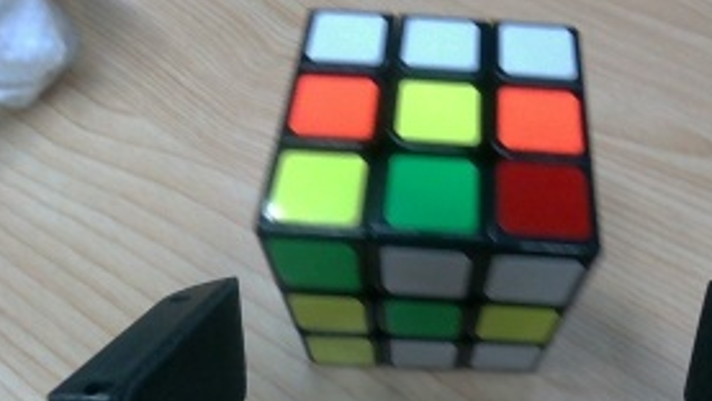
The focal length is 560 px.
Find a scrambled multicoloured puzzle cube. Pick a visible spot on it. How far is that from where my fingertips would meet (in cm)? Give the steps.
Where the fingertips would meet: pixel (454, 317), depth ~ 11.2 cm
Scrambled multicoloured puzzle cube: pixel (433, 191), depth ~ 9.2 cm
Ahead = object depth - fingertip depth = 9.2 - 11.2 = -2.0 cm
Right of the fingertips ~ -0.5 cm
Down from the fingertips ~ -2.2 cm
Total distance = sqrt(ahead**2 + right**2 + down**2) = sqrt((-2.0)**2 + (-0.5)**2 + (-2.2)**2) = 3.0 cm
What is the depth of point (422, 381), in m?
0.134
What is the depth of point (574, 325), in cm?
14.2
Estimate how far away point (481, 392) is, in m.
0.133
